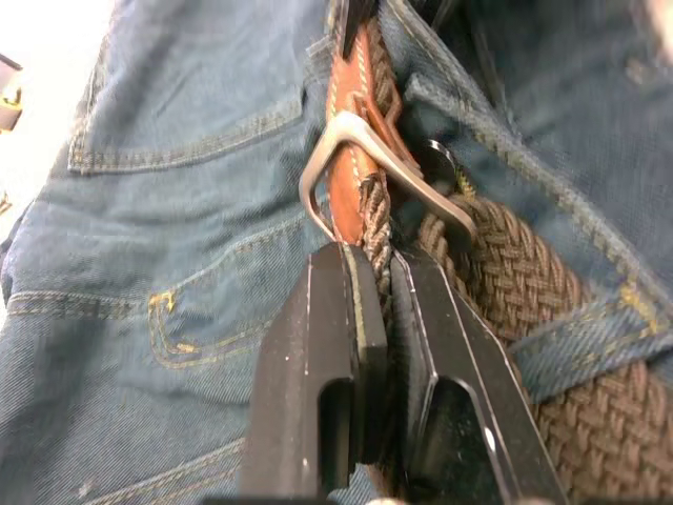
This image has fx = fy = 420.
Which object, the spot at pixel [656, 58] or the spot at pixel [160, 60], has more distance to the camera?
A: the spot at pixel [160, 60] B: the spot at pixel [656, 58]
A: the spot at pixel [160, 60]
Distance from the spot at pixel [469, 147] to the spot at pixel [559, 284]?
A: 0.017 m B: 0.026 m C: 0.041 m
C: 0.041 m
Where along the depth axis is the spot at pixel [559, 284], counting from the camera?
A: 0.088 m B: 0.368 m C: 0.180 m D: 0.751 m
A: 0.088 m
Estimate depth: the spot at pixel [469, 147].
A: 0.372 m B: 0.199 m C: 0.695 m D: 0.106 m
D: 0.106 m
